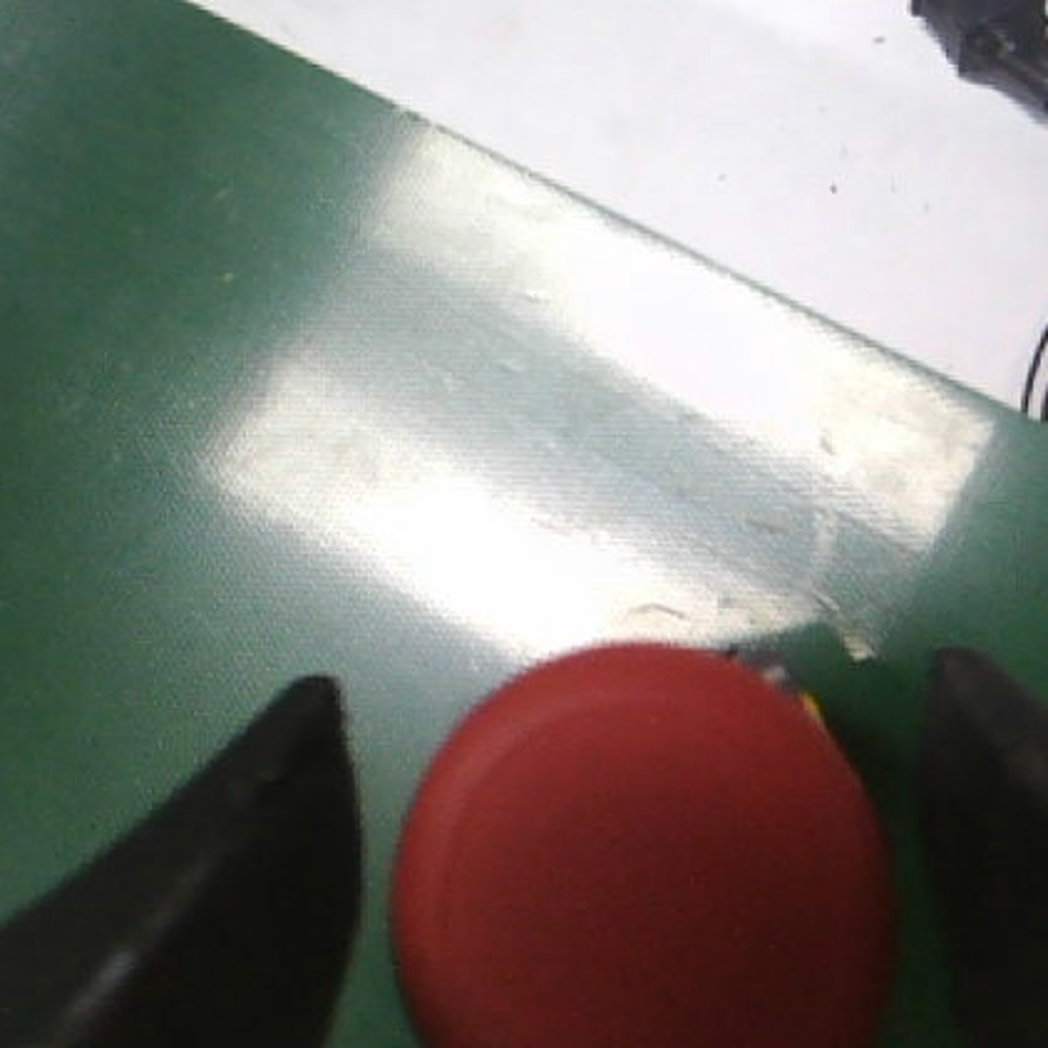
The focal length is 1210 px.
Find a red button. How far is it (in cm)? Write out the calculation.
Position in the image: (644, 855)
Edge pixels: (401, 846), (885, 846)
Size in pixels = 885 - 401 = 484 px
Physical size ≈ 3.8 cm
Depth = focal length · physical size / size in pixels = 1210 · 3.8 / 484 = 9.5 cm
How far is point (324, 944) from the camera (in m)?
0.102
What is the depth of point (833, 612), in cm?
15.9
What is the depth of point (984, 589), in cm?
15.8
